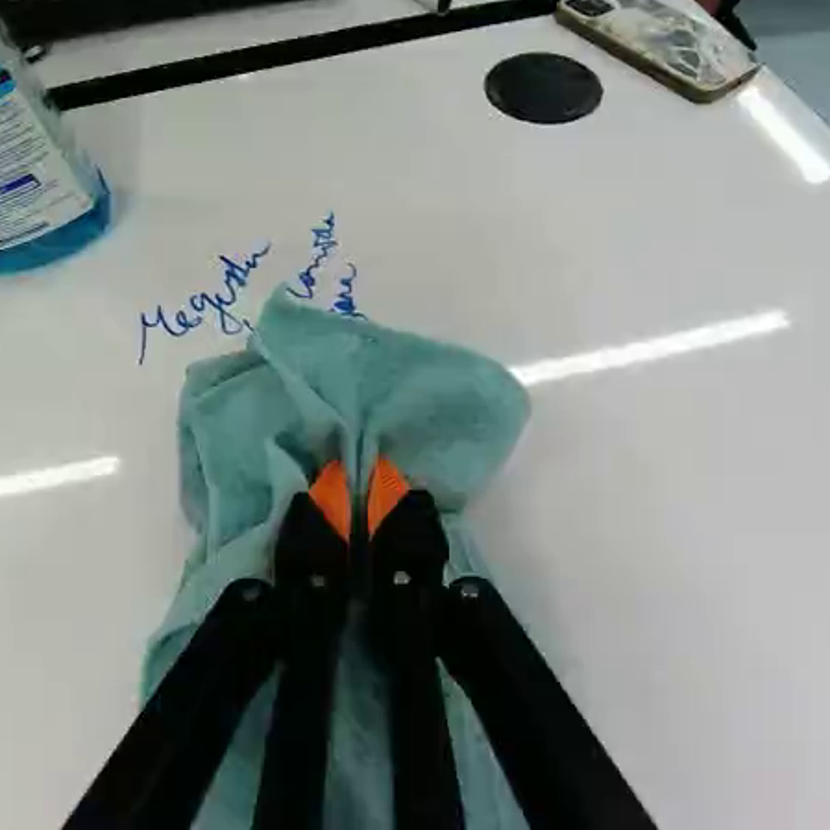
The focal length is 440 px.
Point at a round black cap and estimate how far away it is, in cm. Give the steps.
Pixel: (544, 89)
Edges: (485, 88), (601, 88)
Apparent span = 601 - 485 = 116 px
Real span ≈ 9.1 cm
Depth = focal length * real span / apparent span = 440 * 9.1 / 116 = 34.5 cm
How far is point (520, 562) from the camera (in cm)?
20.6
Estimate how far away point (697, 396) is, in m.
0.23
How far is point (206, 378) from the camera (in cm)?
22.2
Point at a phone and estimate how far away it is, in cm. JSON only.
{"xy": [659, 37], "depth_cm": 35.0}
